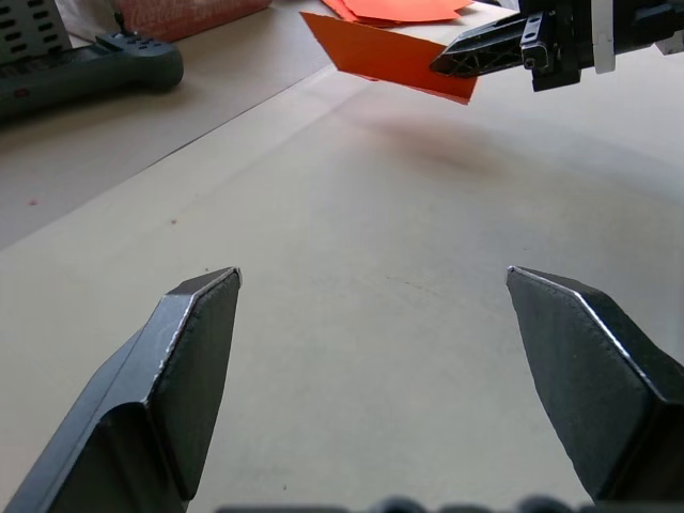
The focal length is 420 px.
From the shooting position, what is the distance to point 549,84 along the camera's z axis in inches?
10.41

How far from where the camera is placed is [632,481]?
64 millimetres

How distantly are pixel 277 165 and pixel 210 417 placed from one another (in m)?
0.262

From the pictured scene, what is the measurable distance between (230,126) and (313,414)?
0.263 m

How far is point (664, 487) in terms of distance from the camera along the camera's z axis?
0.059 metres

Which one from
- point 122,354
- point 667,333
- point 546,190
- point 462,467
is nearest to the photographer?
point 122,354

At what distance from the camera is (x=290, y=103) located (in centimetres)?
39.1

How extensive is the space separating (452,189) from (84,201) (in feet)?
0.836

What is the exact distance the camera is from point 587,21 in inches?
9.24

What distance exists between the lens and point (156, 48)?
37.3 cm

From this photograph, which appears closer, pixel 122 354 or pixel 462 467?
pixel 122 354

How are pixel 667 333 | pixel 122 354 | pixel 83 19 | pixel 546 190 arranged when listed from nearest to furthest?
pixel 122 354 → pixel 667 333 → pixel 546 190 → pixel 83 19

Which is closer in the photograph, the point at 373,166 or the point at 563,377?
the point at 563,377

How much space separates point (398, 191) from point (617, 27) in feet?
0.507

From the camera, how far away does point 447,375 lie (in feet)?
0.648

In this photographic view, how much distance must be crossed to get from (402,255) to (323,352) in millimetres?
81

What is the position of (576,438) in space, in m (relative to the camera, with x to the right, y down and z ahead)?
(0.043, 0.033, 0.075)

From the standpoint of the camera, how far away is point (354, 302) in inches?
8.99

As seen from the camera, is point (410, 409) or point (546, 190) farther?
point (546, 190)

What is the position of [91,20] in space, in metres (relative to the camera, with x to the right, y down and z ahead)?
(-0.255, -0.240, 0.423)

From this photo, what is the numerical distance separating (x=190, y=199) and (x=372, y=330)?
0.159 metres

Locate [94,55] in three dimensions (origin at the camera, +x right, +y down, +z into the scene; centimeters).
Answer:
(-21.7, -17.7, 36.5)

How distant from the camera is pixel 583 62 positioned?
24.9cm
